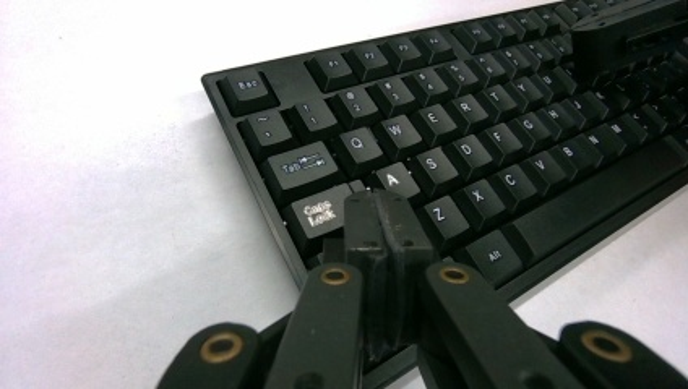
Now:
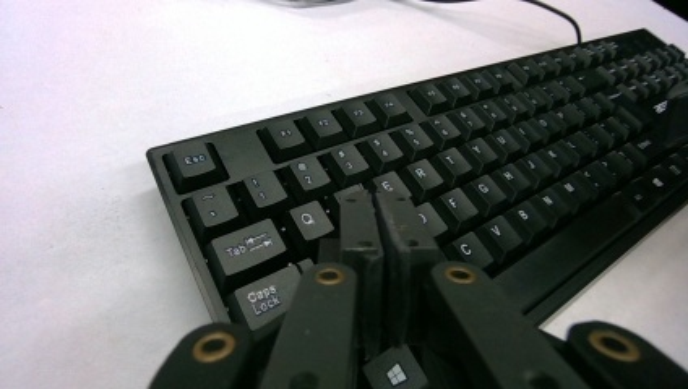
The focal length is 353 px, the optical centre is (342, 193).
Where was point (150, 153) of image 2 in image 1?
[204, 79]
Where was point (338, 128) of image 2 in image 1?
[384, 62]
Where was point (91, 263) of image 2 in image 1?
[154, 181]
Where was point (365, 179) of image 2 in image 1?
[410, 110]
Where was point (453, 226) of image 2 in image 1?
[498, 158]
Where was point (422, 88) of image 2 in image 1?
[467, 26]
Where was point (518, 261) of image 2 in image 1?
[562, 194]
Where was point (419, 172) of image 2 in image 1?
[464, 107]
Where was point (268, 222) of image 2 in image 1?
[320, 144]
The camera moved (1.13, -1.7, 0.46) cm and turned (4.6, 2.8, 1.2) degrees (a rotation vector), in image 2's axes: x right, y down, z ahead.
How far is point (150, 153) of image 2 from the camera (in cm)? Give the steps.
Match in image 1: (204, 79)
Lens distortion: small
Corrected for the turn = (204, 79) rotated by (-4.6, -2.8, -1.2) degrees = (185, 111)
Parallax in y = 111 − 153 = -42 px
Pixels from centre = 111 − 193 = -82 px
Depth = (focal length × move down − pixels from centre × move ahead) / parallax = (353 × (-1.7) − (-82) × 0.46) / (-42) = (-600.1 − (-37.72)) / (-42) = -562.38 / (-42) = 13.4 cm
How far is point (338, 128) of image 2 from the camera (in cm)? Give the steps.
Match in image 1: (384, 62)
Lens distortion: small
Corrected for the turn = (384, 62) rotated by (-4.6, -2.8, -1.2) degrees = (363, 93)
Parallax in y = 93 − 128 = -35 px
Pixels from centre = 93 − 193 = -100 px
Depth = (focal length × move down − pixels from centre × move ahead) / parallax = (353 × (-1.7) − (-100) × 0.46) / (-35) = (-600.1 − (-46)) / (-35) = -554.1 / (-35) = 15.8 cm
